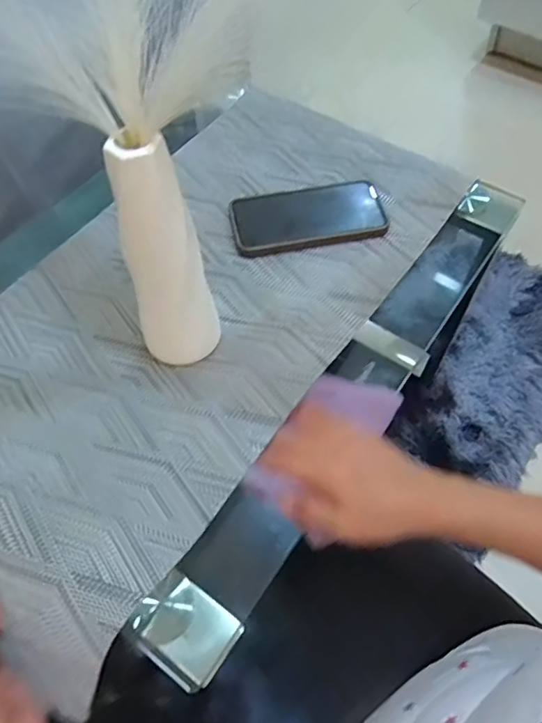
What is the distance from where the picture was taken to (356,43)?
1563mm

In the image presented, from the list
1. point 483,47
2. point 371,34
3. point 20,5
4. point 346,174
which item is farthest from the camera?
point 371,34

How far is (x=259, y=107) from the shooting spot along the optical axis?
0.698m

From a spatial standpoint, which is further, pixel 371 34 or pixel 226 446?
pixel 371 34

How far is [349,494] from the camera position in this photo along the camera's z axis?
402mm

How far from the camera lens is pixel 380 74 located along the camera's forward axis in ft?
5.164

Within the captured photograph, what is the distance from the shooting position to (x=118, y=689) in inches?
17.96

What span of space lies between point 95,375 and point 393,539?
0.294 meters

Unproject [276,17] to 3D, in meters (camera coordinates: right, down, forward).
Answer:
(0.018, -1.031, 1.601)

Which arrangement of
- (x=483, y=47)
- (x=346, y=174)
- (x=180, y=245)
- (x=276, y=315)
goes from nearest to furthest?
(x=180, y=245), (x=276, y=315), (x=346, y=174), (x=483, y=47)

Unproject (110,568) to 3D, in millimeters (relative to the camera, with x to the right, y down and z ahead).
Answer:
(-115, 149, 383)

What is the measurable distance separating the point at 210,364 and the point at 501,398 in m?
0.564

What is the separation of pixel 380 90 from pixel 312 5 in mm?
310

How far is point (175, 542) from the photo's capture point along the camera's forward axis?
39.9 cm

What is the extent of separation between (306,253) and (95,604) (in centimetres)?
38.4

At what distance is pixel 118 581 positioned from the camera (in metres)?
0.377

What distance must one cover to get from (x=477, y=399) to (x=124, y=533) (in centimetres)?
63.7

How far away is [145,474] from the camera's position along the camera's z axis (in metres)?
0.432

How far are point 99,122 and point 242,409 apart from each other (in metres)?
0.240

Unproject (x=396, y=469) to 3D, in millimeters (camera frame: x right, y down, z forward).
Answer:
(98, 84, 416)

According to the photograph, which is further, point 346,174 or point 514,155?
point 514,155

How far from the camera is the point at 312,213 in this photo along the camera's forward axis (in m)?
0.595

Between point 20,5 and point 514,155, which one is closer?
point 20,5
